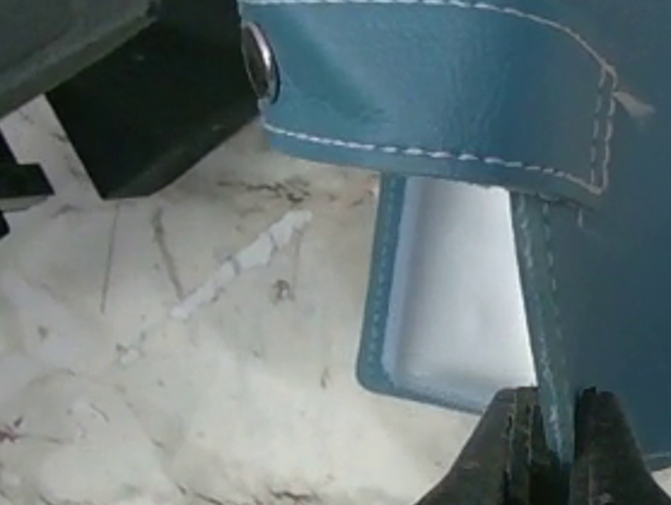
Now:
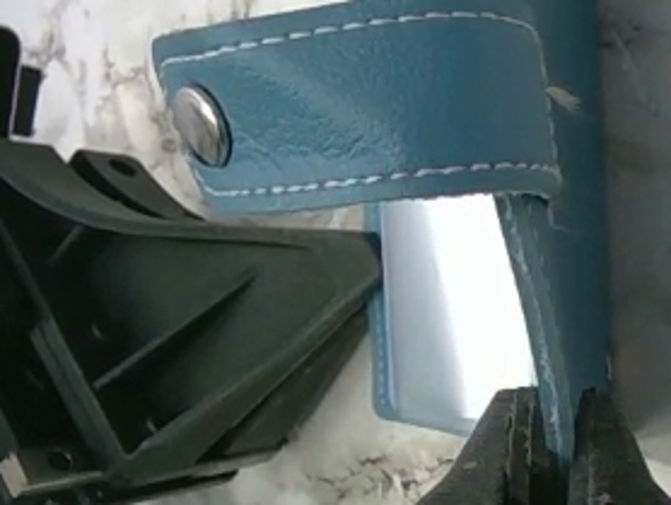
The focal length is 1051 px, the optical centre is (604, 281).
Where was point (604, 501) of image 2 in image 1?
on the gripper
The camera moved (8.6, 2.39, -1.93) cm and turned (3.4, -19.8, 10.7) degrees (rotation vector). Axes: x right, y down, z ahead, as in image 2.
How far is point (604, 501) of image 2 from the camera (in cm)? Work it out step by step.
In image 1: it moves with the camera, so can't triangulate
Depth by eye ≈ 9.9 cm
